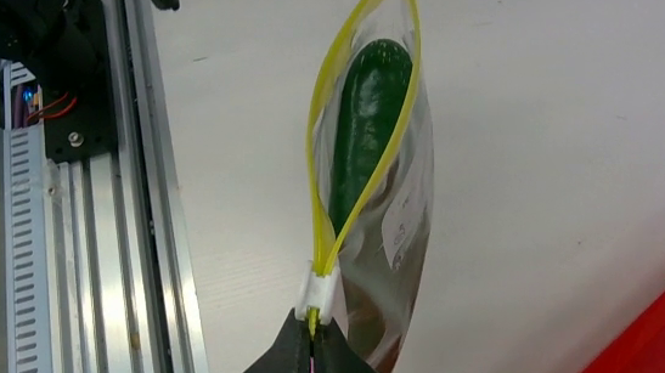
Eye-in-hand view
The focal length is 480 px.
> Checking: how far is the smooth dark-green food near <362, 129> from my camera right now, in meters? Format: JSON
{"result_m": 0.142}
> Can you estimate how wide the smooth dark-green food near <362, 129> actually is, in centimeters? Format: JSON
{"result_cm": 1.5}
